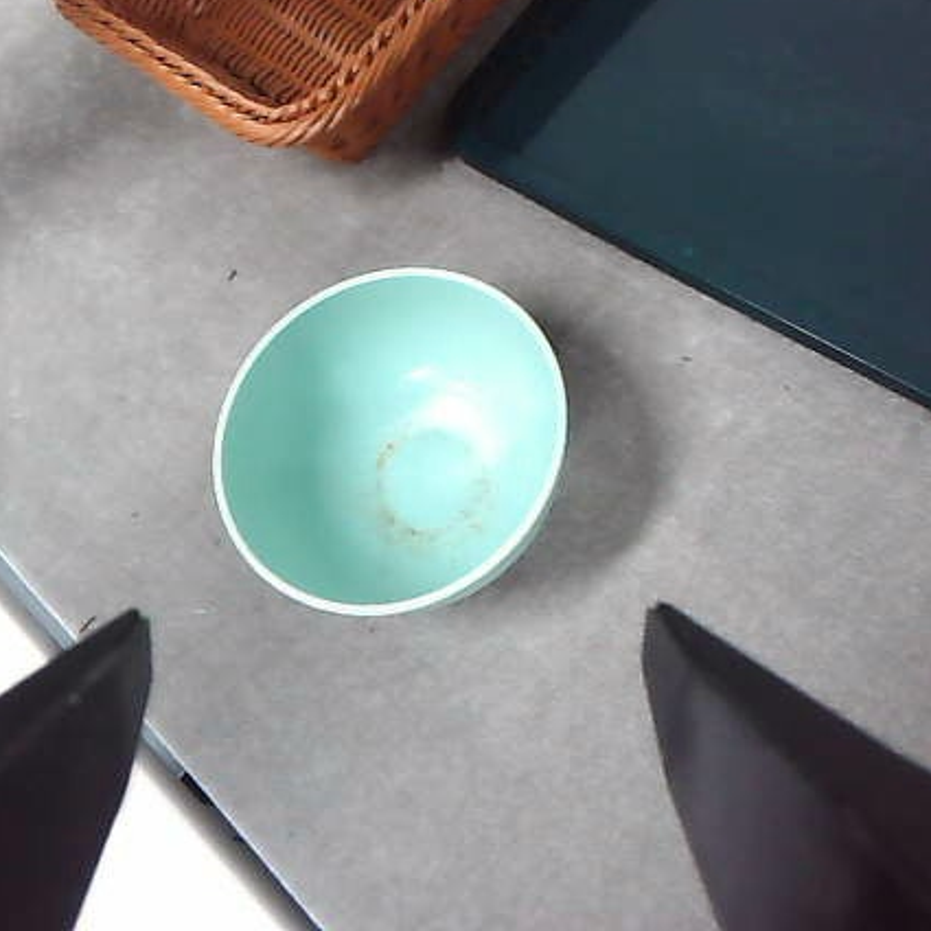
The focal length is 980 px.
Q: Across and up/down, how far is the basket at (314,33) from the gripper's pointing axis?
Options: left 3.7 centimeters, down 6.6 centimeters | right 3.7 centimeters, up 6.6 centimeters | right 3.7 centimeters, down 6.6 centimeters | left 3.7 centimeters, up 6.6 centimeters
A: left 3.7 centimeters, up 6.6 centimeters
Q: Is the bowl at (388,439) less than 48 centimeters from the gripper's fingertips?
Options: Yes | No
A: Yes
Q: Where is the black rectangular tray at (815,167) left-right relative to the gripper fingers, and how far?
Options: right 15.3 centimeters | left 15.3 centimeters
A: right 15.3 centimeters
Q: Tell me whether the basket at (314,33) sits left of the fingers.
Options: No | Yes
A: Yes
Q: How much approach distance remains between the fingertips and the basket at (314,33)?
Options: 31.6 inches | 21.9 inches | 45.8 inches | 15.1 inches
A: 15.1 inches
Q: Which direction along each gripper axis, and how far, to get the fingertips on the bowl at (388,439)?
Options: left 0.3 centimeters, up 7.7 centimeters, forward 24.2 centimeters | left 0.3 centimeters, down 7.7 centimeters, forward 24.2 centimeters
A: left 0.3 centimeters, down 7.7 centimeters, forward 24.2 centimeters
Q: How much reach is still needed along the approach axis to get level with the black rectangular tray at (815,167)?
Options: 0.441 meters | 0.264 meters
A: 0.264 meters
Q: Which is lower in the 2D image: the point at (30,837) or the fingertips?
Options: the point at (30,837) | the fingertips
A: the point at (30,837)
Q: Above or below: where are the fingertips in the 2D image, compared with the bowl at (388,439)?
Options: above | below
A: below
